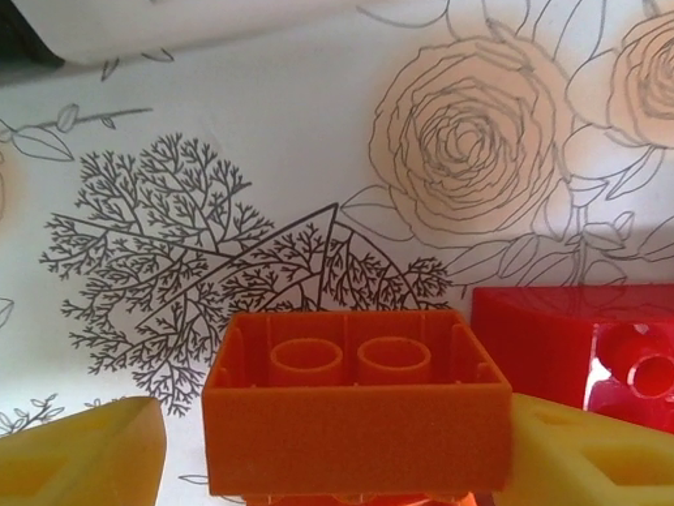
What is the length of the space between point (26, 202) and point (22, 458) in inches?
2.05

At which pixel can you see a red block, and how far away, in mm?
(602, 342), 92 mm

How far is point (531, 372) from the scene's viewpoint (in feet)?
0.319

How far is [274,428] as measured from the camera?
0.261 ft

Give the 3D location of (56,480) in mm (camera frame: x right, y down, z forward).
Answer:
(-35, 29, 63)

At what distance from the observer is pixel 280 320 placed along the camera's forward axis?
4.01 inches

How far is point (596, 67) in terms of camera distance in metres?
0.097

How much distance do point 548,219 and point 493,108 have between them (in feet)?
0.084

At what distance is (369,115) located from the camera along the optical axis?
9.8cm

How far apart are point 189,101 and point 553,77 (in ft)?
0.230

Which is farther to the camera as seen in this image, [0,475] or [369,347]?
[369,347]

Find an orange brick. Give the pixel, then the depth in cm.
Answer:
[357, 407], 7.9 cm

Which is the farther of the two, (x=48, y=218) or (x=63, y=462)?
(x=48, y=218)

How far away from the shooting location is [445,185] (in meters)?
0.102

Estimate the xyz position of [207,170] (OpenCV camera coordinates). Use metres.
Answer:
(-0.026, -0.016, 0.099)

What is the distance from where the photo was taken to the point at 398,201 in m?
0.103

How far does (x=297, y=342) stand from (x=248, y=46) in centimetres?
5.6

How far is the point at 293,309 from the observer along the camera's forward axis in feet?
0.354
